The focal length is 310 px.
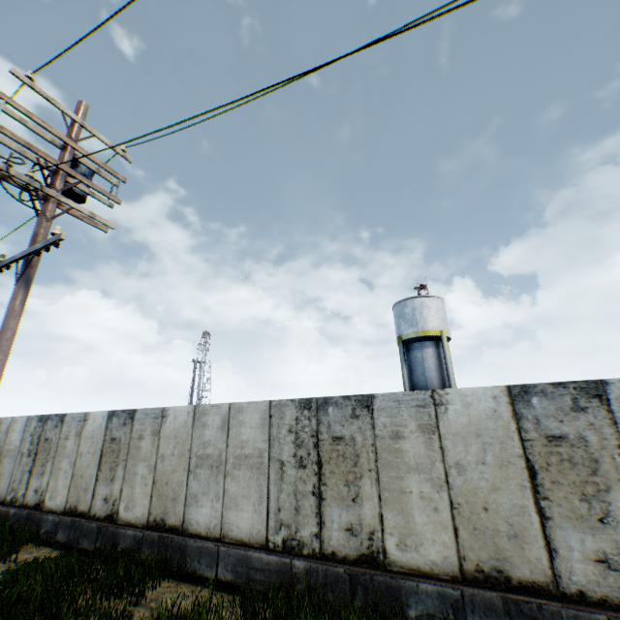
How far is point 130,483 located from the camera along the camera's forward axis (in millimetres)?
8586

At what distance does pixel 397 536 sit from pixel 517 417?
2927mm

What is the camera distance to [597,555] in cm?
432

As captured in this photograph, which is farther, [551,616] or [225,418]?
[225,418]

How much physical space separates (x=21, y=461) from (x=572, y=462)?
53.0 ft

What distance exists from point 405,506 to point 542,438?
255cm

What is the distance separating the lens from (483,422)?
5.39 metres

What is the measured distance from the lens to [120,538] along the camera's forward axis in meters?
8.10

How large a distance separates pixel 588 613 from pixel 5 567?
12.3 meters

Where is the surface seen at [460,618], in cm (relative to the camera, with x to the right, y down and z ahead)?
(229, 470, 472)

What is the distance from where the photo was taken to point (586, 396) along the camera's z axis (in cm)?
489

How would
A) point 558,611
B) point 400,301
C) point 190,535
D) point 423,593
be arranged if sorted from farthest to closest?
point 400,301 → point 190,535 → point 423,593 → point 558,611

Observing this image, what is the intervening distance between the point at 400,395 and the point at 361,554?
2.90m

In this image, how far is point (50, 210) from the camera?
19.1ft

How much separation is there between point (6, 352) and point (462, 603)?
8121 mm

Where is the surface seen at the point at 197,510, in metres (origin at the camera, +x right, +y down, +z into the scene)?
(-2.69, 4.77, 7.39)

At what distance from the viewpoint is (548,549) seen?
4.55 m

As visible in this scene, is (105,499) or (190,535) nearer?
(190,535)

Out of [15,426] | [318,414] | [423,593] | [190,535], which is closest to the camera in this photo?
[423,593]

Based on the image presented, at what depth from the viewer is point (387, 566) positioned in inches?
211

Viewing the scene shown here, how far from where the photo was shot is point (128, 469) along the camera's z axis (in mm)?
8781

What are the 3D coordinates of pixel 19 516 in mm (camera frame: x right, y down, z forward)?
(-9586, 6833, 10242)

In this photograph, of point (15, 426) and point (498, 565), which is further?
point (15, 426)
